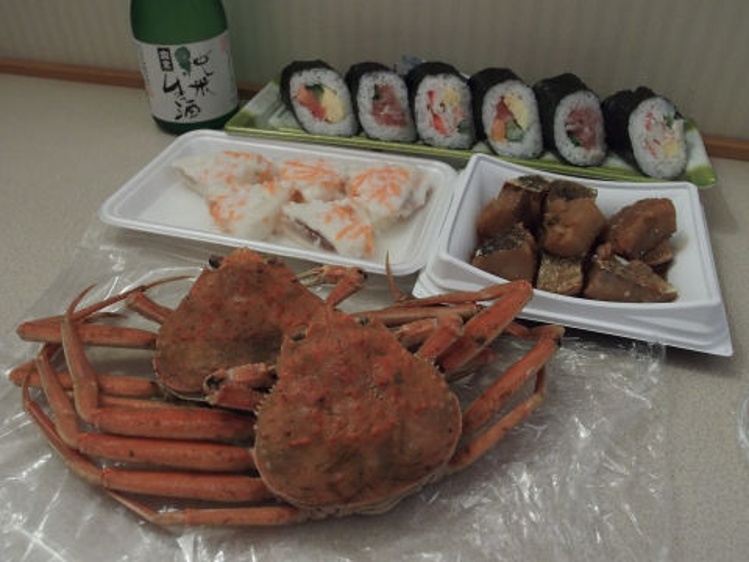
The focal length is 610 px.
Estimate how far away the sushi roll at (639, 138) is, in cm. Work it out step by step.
Edge pixels: (645, 86), (645, 176)
True size: about 5.7 cm
Apparent size = 176 - 86 = 90 px
Distance from the camera = focal length * true size / apparent size = 610 * 5.7 / 90 = 38.6 cm
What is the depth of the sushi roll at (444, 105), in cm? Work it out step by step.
Edge pixels: (432, 61), (451, 149)
True size: about 6.2 cm
Apparent size = sqrt((451 - 432)^2 + (149 - 61)^2) = 90 px
Distance from the camera = focal length * true size / apparent size = 610 * 6.2 / 90 = 42.0 cm
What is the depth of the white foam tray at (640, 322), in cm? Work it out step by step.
Edge pixels: (415, 284), (733, 346)
True size: about 17.7 cm
Apparent size = sqrt((733 - 415)^2 + (346 - 284)^2) = 324 px
Distance from the camera = focal length * true size / apparent size = 610 * 17.7 / 324 = 33.3 cm
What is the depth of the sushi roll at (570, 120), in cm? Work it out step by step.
Edge pixels: (563, 73), (583, 167)
True size: about 6.4 cm
Apparent size = sqrt((583 - 563)^2 + (167 - 73)^2) = 96 px
Distance from the camera = focal length * true size / apparent size = 610 * 6.4 / 96 = 40.7 cm
